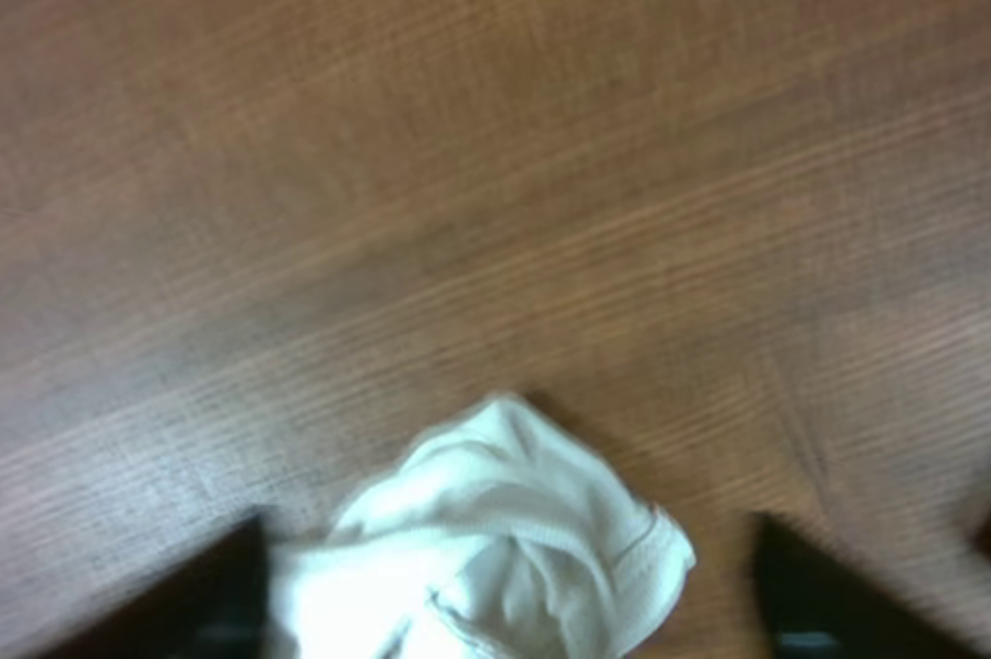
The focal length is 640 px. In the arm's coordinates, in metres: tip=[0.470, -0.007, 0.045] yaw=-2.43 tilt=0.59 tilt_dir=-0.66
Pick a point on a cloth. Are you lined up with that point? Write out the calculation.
Cloth: at (496, 554)
Where the gripper would land: (557, 488)
Gap right in the picture ≈ -0.014 m
Gap up in the picture ≈ -0.015 m
Picture right, in the arm's axes = (cos(yaw), sin(yaw)) = (cos(-2.43), sin(-2.43)) = (-0.757, -0.653)
Picture up, in the arm's axes = (-sin(yaw), cos(yaw)) = (0.653, -0.757)
Move = gap right × picture right + gap up × picture up = -0.014 × (-0.757, -0.653) + (-0.015) × (0.653, -0.757) = (0.001, 0.020) m
Goal = tip + move = (0.470, -0.007) + (0.001, 0.020) = (0.471, 0.013) m
Length of the move = √(0.001² + 0.020²) = 0.02002 m
Lined up (within 0.02 m)? 0.02002 ≥ 0.02, so no
